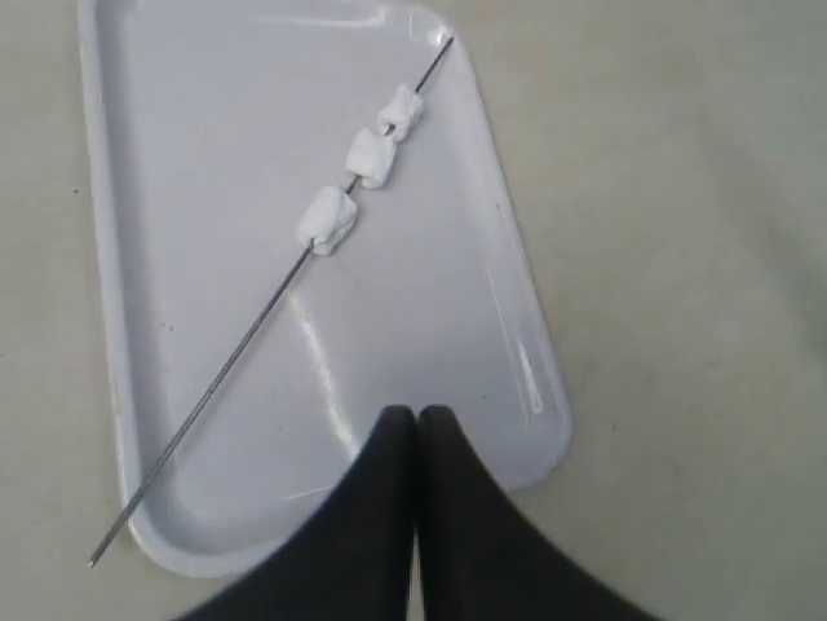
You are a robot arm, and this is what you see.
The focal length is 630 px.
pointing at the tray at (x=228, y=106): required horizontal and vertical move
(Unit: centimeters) Left 9 cm, up 4 cm
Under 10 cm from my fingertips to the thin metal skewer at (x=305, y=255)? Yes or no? No
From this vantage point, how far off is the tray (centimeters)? 29 cm
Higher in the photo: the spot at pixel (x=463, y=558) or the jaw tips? The jaw tips
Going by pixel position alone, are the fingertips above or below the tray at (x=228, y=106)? Below
